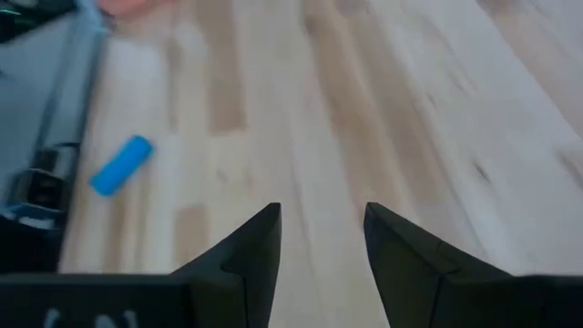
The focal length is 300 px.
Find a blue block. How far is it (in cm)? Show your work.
Location: (134, 153)
Edges: (97, 191), (147, 140)
Span in the image = √((147 − 97)² + (191 − 140)²) = 71 px
Actual span ≈ 7.9 cm
Distance = focal length × actual span / span in the image = 300 × 7.9 / 71 = 33.4 cm
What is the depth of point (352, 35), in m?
0.33
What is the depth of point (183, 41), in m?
0.43
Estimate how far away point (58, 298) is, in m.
0.04
